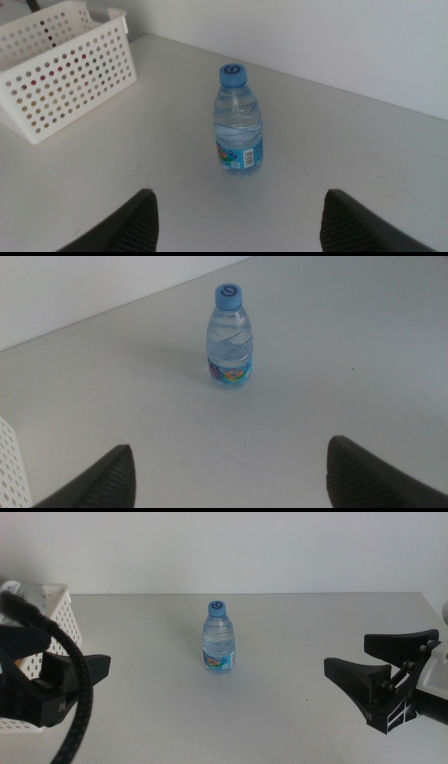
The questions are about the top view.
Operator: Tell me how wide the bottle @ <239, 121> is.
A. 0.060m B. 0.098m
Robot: A. 0.060m
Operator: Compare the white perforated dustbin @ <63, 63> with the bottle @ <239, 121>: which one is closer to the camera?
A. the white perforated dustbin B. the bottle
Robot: B. the bottle
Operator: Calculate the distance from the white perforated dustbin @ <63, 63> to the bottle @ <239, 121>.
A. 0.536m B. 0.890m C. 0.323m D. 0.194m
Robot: C. 0.323m
